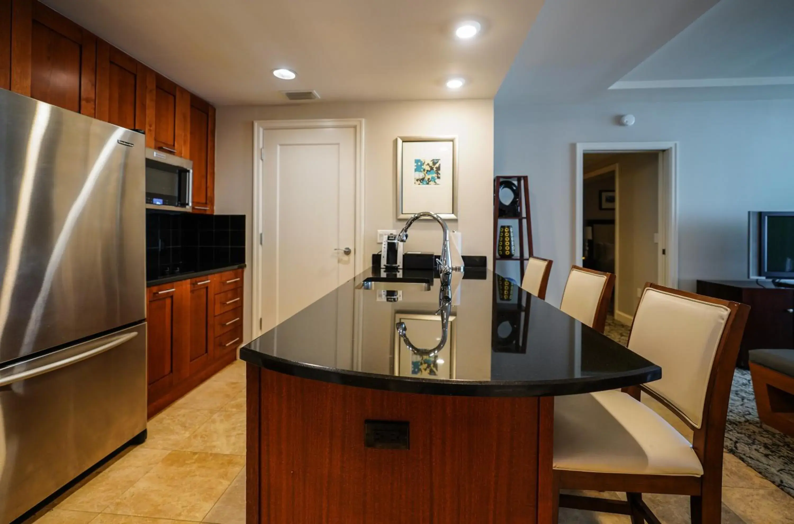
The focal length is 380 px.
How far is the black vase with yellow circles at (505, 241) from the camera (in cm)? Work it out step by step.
Endpoints: (506, 225), (506, 258)
True span ≈ 30.4 cm
Span in the image = 258 - 225 = 33 px
Depth = focal length · true span / span in the image = 380 · 30.4 / 33 = 350.1 cm
